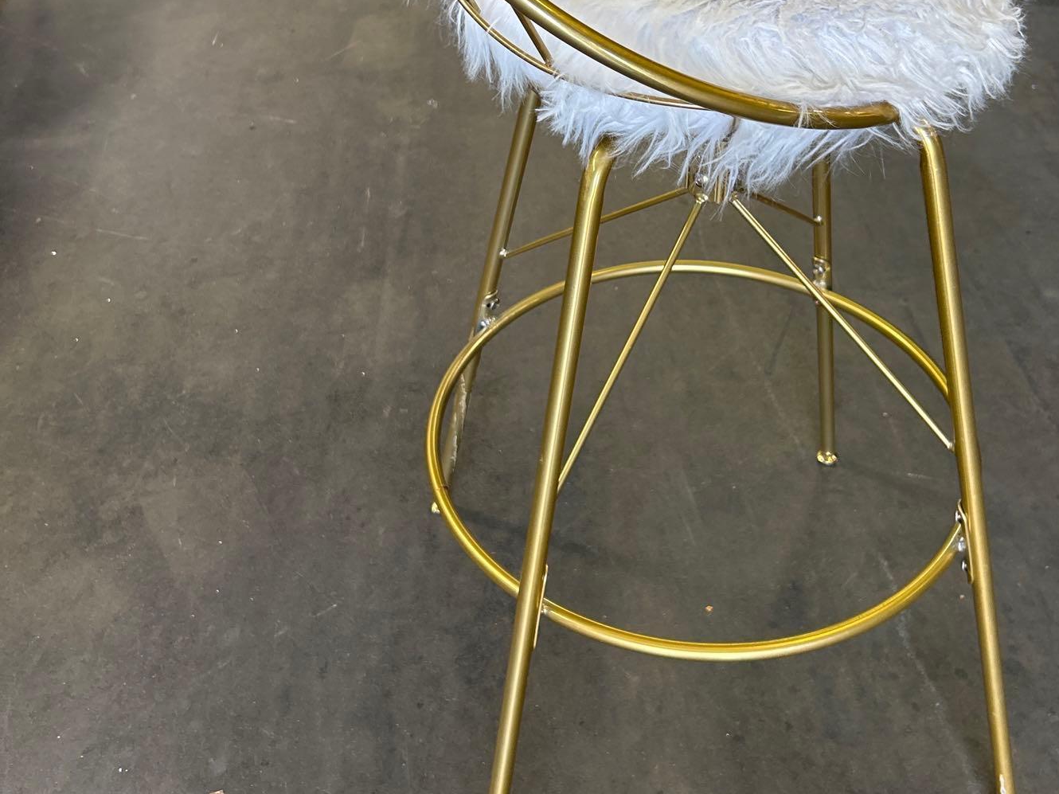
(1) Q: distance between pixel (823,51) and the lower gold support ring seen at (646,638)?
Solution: The distance is about 47 centimetres.
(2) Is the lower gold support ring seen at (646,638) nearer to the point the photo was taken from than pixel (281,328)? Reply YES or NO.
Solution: YES
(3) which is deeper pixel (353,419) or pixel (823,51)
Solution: It's pixel (353,419).
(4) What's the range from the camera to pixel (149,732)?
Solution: Looks like 133 centimetres.
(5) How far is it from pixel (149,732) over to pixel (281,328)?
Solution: Best guess: 52 centimetres.
